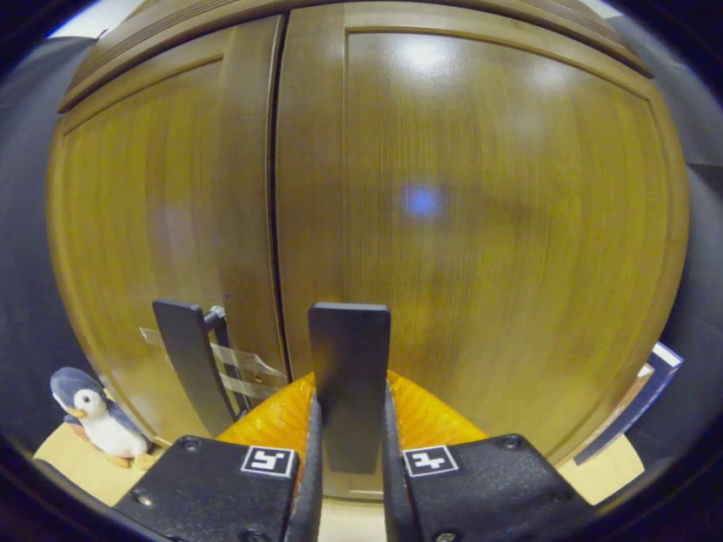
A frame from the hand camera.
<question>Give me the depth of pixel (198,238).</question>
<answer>It's about 13.1 centimetres away.</answer>
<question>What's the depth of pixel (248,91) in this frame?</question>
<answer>10.2 centimetres.</answer>
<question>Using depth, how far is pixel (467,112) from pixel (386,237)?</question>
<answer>Straight line: 7.7 centimetres.</answer>
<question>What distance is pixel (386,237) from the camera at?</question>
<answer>Approximately 12.2 centimetres.</answer>
